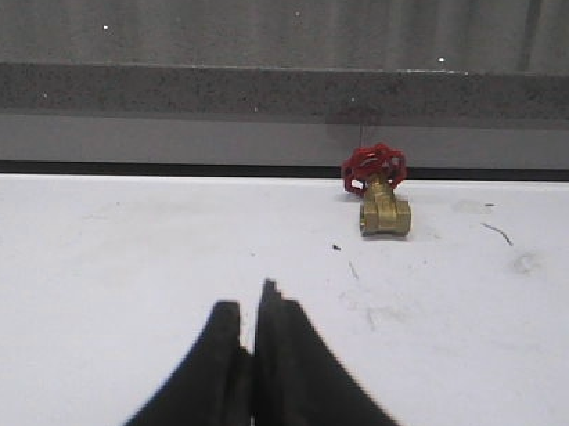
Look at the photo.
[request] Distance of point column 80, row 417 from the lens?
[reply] About 33.0 cm.
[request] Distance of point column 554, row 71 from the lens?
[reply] About 55.1 cm.
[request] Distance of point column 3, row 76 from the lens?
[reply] About 52.6 cm.
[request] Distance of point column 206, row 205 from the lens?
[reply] About 52.8 cm.
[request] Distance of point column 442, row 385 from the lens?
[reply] About 36.5 cm.
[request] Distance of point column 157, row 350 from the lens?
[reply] About 37.5 cm.
